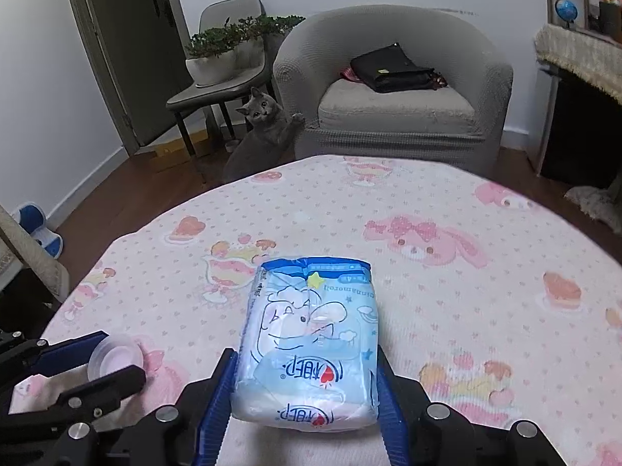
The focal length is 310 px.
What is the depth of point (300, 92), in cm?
79.0
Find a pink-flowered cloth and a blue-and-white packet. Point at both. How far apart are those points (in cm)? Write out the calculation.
Pink-flowered cloth: pixel (504, 311), depth ~ 14.8 cm
Blue-and-white packet: pixel (306, 361), depth ~ 10.6 cm
Offset in the image plane ~ 11.2 cm
Depth offset = 14.8 - 10.6 = 4.2 cm
Distance = sqrt(offset in the image plane**2 + depth offset**2) = sqrt(11.2**2 + 4.2**2) = 12.0 cm
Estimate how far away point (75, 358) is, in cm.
15.0
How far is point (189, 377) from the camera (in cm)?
15.6
